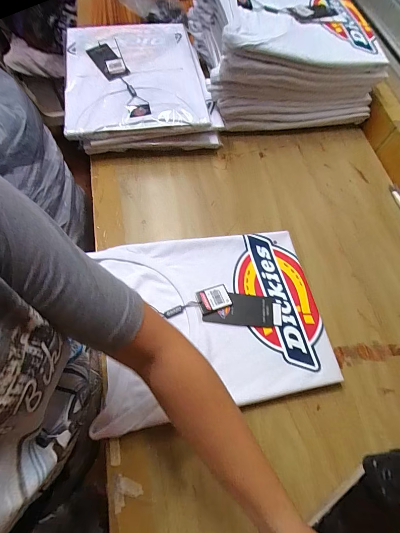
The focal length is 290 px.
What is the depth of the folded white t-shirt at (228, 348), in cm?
44.3
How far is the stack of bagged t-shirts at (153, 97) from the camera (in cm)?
62.1
